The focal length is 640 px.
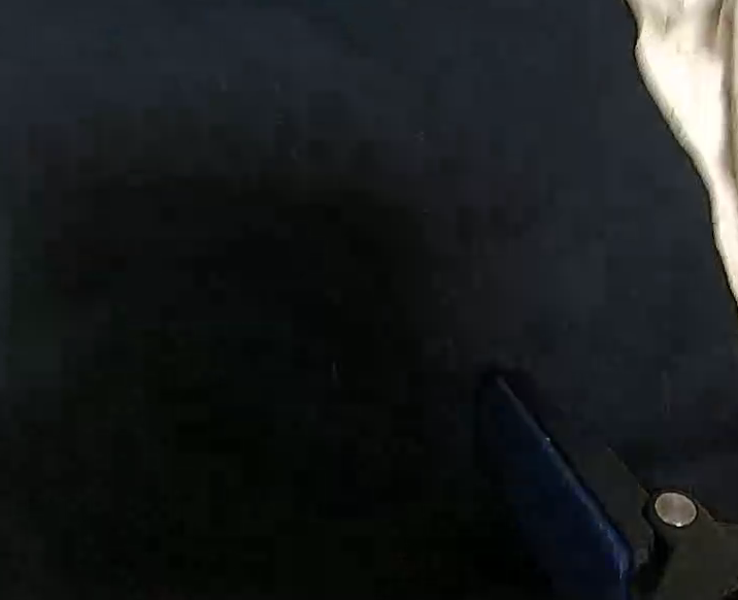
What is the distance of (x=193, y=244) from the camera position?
0.130 m

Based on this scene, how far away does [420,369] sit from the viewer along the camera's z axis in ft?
0.457

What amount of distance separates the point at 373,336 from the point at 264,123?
5.6 centimetres

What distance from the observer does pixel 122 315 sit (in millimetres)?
121

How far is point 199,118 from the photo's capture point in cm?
13.9

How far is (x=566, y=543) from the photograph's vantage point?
0.303 feet

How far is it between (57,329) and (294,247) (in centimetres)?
5.3

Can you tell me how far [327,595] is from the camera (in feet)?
0.386

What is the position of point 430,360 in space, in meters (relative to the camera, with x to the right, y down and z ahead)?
(0.014, 0.013, 0.141)

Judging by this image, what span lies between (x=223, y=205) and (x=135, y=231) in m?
0.020

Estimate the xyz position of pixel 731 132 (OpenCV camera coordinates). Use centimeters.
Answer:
(20.6, -7.9, 30.4)

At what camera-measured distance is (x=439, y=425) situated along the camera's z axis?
5.39 inches

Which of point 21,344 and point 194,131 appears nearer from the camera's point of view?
point 21,344

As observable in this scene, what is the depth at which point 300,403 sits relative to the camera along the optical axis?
0.128 m

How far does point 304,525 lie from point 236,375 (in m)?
0.033

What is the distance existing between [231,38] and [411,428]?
103 mm

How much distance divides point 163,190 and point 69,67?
0.041m

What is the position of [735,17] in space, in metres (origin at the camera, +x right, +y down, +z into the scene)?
(0.225, -0.146, 0.302)

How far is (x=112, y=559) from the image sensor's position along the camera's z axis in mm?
107

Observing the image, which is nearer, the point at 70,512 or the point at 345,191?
the point at 70,512
